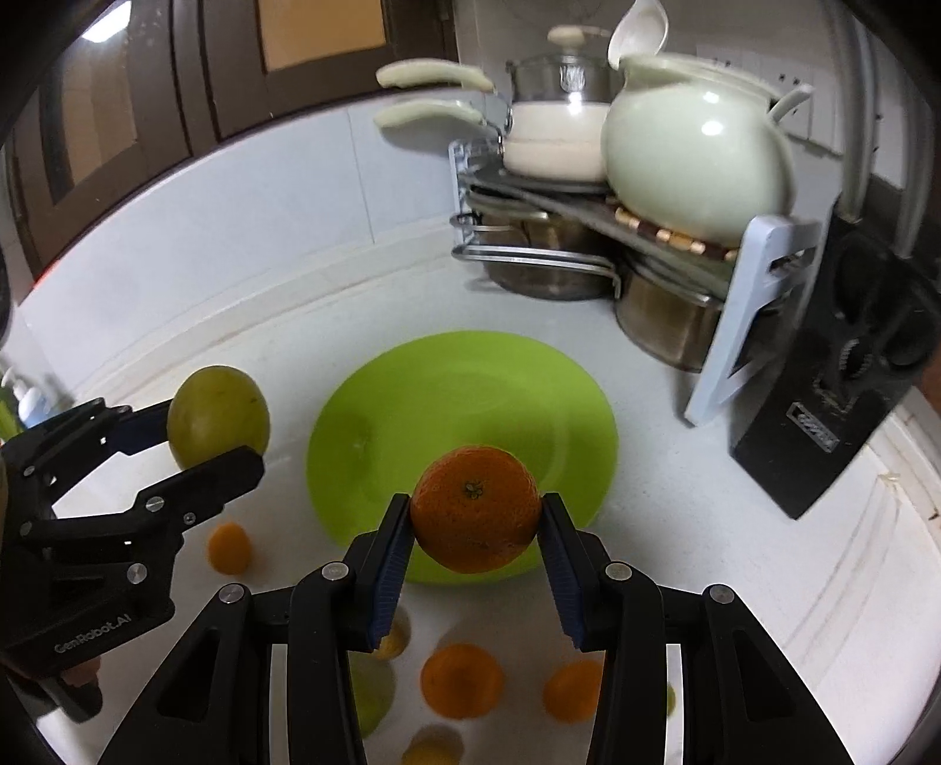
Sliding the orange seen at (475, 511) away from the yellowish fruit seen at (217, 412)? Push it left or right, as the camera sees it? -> right
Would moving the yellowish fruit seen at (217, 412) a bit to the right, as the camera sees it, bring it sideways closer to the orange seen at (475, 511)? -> yes
